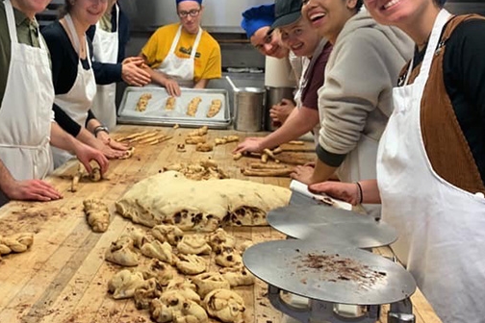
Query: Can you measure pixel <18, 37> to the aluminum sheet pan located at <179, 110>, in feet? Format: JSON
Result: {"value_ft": 4.8}
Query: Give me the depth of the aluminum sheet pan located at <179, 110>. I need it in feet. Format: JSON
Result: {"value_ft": 13.2}
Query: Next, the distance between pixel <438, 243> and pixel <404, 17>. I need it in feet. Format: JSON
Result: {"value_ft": 2.0}
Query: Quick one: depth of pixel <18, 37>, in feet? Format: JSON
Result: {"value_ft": 8.9}
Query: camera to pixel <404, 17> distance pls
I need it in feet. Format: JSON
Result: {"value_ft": 7.0}
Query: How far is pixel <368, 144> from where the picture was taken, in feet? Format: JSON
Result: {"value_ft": 8.3}
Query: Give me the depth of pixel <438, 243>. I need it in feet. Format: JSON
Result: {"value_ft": 6.7}
